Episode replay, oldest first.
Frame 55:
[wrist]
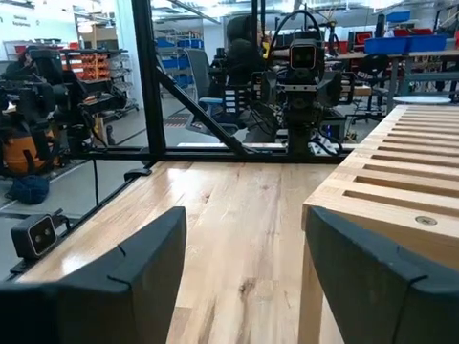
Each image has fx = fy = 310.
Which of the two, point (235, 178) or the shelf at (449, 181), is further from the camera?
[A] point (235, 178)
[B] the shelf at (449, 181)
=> A
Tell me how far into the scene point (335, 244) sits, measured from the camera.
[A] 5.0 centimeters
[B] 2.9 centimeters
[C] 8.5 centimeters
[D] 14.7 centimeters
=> C
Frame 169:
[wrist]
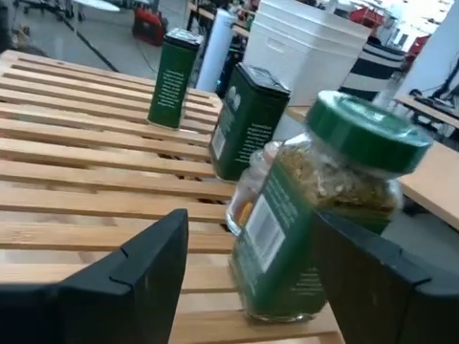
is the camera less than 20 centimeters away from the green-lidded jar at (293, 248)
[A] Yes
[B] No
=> A
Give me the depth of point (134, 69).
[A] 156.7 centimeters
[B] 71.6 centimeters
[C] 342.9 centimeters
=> C
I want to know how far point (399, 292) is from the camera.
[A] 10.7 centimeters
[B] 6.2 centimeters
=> B
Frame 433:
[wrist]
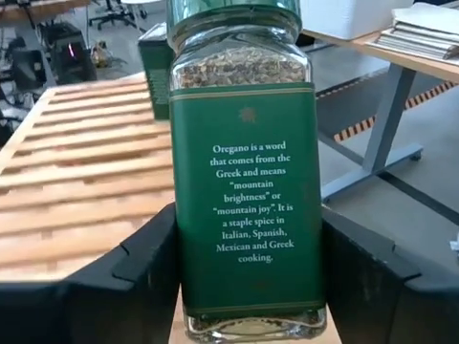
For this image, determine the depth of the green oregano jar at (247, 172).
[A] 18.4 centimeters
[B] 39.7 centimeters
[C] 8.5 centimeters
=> C
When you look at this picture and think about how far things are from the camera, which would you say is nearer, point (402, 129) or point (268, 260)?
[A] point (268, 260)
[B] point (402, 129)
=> A
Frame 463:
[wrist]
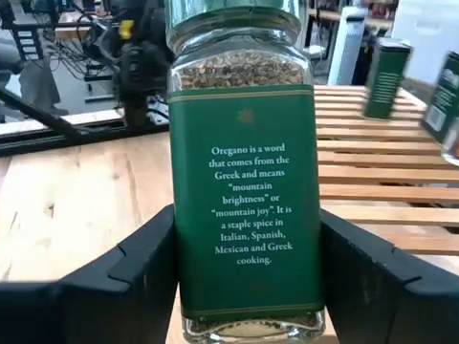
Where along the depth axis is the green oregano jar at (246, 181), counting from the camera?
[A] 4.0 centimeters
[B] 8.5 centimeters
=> B
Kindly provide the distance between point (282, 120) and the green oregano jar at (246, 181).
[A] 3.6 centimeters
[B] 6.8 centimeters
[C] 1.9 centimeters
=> C
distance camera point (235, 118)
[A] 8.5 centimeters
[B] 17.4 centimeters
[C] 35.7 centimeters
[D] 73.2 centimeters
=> A
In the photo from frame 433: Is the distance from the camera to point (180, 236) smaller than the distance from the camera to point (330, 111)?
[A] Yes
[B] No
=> A
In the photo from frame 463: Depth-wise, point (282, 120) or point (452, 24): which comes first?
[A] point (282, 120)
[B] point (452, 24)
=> A
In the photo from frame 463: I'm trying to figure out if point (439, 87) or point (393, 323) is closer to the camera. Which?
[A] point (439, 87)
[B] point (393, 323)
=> B
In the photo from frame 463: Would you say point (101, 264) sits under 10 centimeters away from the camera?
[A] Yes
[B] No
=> A
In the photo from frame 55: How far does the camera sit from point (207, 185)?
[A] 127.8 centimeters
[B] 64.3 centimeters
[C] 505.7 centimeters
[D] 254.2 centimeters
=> B
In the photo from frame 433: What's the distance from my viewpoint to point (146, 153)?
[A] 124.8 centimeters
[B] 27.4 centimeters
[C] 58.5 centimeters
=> B
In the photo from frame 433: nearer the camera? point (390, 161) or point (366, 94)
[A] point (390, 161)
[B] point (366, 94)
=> A
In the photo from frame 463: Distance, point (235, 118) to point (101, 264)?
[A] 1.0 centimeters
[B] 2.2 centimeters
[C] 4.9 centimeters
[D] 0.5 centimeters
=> C
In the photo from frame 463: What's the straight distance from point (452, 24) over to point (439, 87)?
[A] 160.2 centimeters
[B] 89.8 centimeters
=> B
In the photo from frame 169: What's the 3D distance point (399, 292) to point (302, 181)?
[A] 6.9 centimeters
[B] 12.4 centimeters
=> A
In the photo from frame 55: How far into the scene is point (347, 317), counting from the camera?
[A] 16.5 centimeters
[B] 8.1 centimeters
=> B
